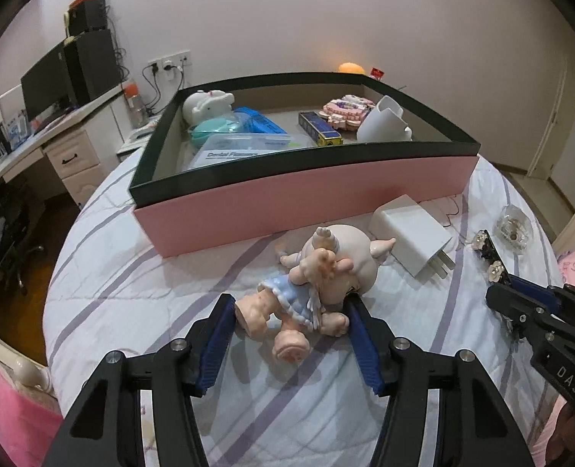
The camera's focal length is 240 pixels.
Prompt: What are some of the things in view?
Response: A box of small items, a figurine, a white plug adapter, a table and drawers

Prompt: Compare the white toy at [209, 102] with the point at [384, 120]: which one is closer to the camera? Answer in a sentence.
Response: For the white toy at [209, 102] versus the point at [384, 120], closer to the camera is the point at [384, 120].

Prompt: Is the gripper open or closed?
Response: Open, with its fingers apart

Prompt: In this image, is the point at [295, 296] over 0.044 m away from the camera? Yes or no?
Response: Yes

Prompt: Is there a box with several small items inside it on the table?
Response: Yes, a box on the table holds several small items.

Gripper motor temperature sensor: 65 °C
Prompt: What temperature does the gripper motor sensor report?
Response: The gripper motor sensor reports 65 °C.

